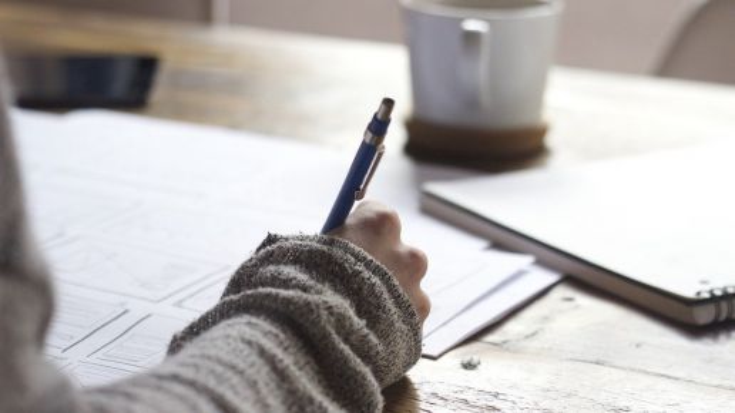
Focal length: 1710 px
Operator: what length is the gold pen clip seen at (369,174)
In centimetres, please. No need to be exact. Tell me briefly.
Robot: 3 centimetres, roughly.
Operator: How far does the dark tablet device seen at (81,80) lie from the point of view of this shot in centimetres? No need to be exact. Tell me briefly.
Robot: Roughly 150 centimetres from the viewpoint.
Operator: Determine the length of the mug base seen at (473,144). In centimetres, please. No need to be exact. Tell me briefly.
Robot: Estimated 11 centimetres.
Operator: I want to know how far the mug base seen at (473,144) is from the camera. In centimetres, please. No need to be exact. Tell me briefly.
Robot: Somewhere near 131 centimetres.
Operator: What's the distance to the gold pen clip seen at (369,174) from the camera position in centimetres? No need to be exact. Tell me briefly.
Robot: Roughly 96 centimetres from the viewpoint.
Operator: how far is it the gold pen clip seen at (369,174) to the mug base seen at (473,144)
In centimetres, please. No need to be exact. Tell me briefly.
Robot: Around 37 centimetres, point to point.
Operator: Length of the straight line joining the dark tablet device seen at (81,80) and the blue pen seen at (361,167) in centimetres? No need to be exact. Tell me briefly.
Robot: That's roughly 61 centimetres.
